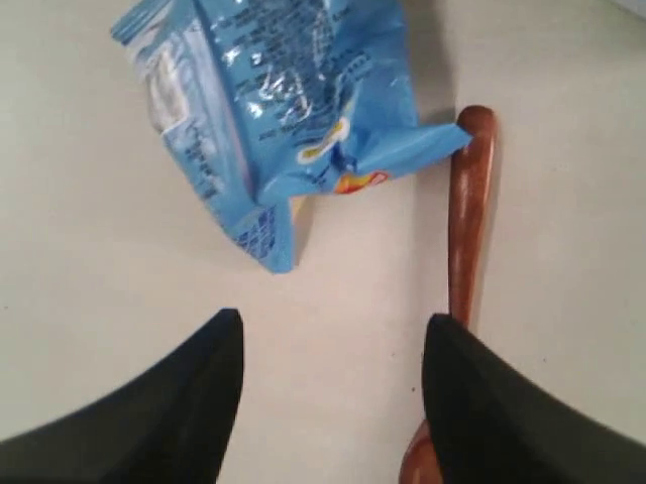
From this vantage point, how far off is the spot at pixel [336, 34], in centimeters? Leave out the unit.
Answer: 15.0
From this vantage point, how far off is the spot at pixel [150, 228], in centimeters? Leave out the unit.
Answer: 25.7
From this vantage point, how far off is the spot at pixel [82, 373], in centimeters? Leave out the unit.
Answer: 29.0
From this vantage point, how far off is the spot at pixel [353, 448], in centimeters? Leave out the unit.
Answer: 23.3
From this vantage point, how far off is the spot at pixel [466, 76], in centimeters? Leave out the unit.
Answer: 19.1
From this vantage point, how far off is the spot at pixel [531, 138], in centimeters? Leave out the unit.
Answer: 18.6
